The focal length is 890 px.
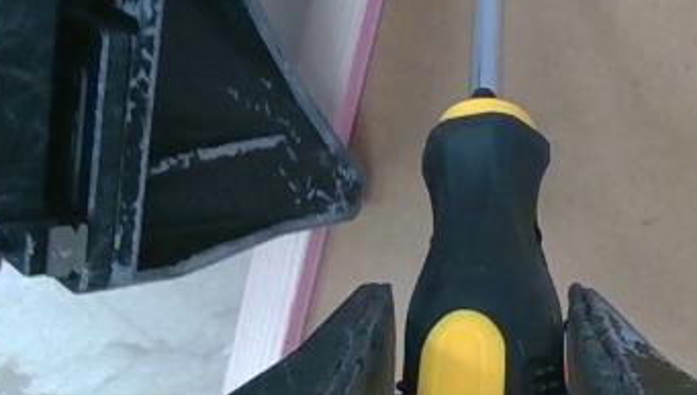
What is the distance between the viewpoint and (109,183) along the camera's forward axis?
0.167 metres

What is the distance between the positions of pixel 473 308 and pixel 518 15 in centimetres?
12.5

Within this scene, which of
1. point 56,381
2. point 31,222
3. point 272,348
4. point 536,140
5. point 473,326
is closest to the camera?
point 473,326

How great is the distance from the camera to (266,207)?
0.213 m

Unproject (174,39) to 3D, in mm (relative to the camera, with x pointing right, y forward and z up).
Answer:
(-34, 183, 31)

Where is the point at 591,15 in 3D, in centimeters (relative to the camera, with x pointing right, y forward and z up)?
(6.1, 21.4, 4.6)

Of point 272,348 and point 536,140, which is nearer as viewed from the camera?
point 536,140

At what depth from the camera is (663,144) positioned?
0.211 m

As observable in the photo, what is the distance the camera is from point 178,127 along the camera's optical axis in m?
0.189

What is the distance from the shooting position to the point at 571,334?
0.398 ft

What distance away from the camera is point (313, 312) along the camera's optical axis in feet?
0.849

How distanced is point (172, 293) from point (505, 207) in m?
0.179

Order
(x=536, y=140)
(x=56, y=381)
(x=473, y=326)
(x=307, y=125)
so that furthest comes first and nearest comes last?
(x=56, y=381) → (x=307, y=125) → (x=536, y=140) → (x=473, y=326)

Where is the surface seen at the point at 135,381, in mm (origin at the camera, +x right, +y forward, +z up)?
(-65, 296, -57)

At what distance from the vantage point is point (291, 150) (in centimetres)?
21.3

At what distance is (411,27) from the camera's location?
23.4cm

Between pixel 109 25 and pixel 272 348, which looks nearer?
pixel 109 25

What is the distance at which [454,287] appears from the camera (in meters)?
0.119

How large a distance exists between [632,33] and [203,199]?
10.9 centimetres

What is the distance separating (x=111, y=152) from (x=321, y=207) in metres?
0.071

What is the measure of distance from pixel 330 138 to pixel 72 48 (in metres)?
0.073

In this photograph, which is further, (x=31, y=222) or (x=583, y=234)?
(x=583, y=234)

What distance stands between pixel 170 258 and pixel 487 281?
8.8 centimetres
